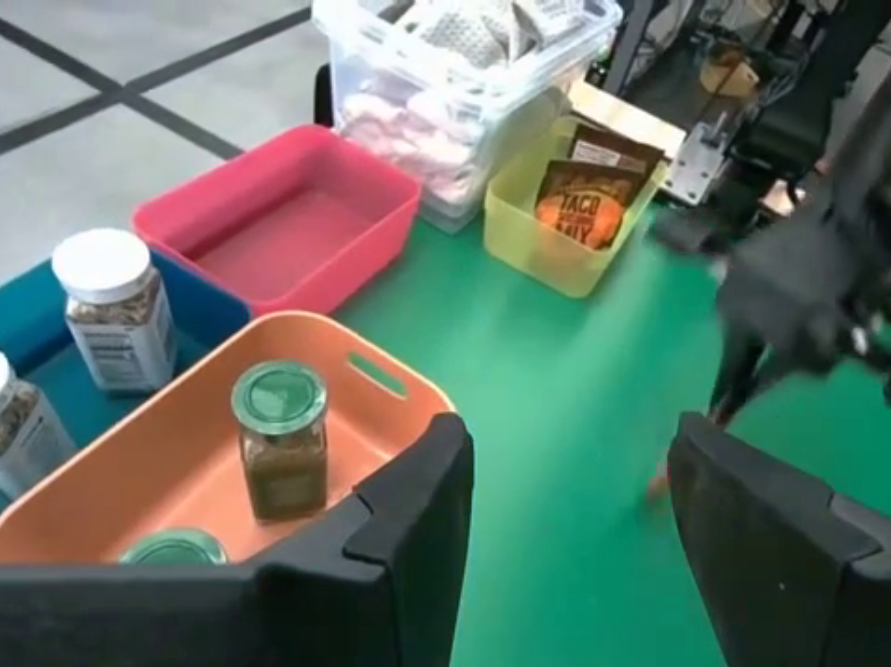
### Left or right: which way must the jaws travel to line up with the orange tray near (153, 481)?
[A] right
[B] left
B

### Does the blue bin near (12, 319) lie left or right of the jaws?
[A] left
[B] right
A

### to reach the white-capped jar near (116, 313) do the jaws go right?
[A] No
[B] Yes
A

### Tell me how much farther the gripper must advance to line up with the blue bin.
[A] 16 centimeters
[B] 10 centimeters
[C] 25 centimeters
C

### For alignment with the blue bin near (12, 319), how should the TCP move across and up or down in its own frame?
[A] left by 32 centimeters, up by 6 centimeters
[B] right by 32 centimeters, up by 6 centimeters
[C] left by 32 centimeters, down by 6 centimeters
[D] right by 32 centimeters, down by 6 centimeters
C

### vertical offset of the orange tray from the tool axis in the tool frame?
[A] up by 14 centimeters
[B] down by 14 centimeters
B

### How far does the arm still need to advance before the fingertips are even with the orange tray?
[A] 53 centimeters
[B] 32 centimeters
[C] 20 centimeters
C

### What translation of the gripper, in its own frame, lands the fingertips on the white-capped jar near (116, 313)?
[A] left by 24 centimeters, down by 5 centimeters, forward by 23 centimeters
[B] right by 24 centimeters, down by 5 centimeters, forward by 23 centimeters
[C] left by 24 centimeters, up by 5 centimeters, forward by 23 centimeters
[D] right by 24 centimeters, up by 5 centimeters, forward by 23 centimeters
A

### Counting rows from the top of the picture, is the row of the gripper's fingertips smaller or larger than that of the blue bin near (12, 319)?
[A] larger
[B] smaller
A

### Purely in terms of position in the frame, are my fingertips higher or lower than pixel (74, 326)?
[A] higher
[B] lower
B

